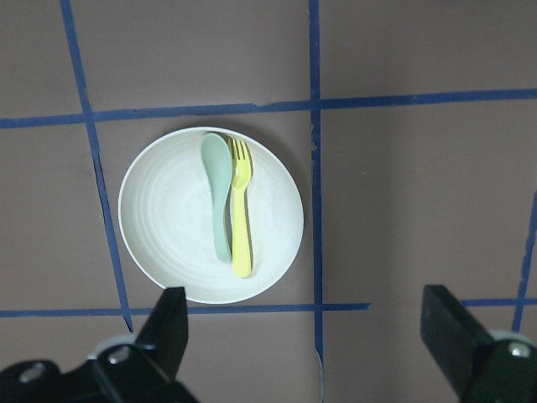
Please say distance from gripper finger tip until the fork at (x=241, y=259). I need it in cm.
I'd put it at 28.8 centimetres.
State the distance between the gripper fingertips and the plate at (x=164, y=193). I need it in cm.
Distance is 31.3 centimetres.
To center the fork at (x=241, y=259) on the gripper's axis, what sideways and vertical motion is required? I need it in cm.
Go 5.6 centimetres left and 8.6 centimetres down.
